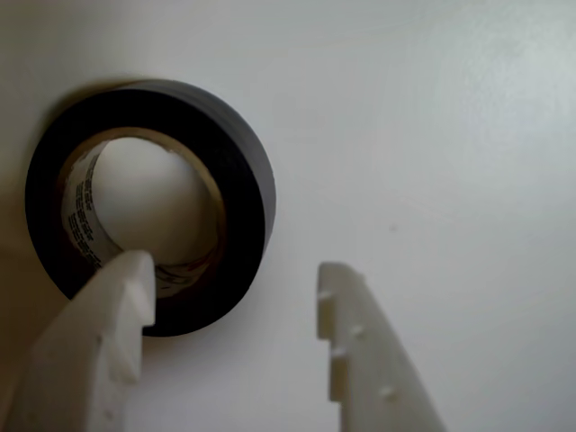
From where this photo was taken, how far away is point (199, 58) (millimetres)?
111mm
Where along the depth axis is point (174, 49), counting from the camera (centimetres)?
11.1cm
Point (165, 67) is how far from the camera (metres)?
0.113m
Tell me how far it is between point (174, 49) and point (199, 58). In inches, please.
0.5in
